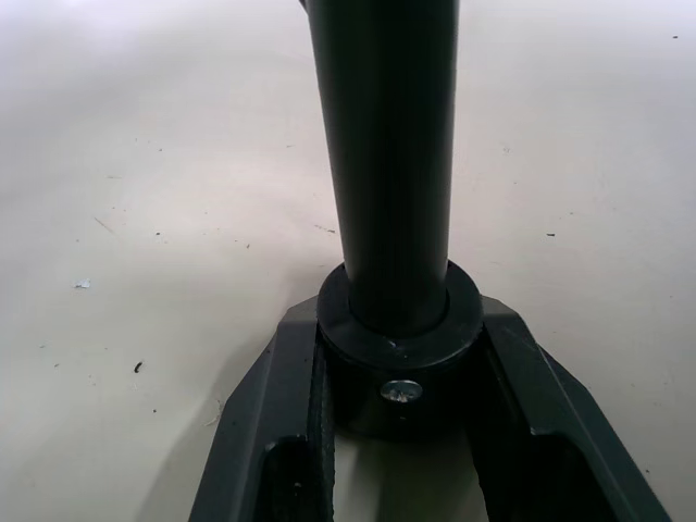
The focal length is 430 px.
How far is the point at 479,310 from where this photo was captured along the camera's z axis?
72 mm

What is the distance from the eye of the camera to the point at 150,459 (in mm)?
87

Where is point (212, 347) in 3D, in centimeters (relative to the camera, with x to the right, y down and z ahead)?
(-3.3, 2.1, 10.3)

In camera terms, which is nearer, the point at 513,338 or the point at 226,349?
the point at 513,338

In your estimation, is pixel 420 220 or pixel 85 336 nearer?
pixel 420 220

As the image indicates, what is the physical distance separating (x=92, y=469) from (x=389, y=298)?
0.072 m

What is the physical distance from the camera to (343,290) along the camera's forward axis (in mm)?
77

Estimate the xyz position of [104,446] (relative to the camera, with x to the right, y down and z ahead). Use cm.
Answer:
(-5.1, 3.9, 8.9)

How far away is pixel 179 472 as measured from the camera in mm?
85

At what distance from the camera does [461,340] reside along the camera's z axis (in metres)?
0.068

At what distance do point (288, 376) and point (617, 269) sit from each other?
0.098 meters

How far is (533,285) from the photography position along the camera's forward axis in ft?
0.372

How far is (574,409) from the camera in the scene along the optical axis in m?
0.061

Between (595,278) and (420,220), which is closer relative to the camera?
(420,220)

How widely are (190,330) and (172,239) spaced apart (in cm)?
3.6

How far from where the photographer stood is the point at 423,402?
0.232ft

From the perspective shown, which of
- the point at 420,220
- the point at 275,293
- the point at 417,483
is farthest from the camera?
the point at 275,293

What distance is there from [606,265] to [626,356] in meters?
0.028

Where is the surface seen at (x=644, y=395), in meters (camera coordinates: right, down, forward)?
(0.065, 0.030, 0.093)

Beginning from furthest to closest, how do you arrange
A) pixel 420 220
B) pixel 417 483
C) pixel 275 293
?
pixel 275 293, pixel 417 483, pixel 420 220

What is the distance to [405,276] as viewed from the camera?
6.4 centimetres

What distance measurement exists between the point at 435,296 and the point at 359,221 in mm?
19
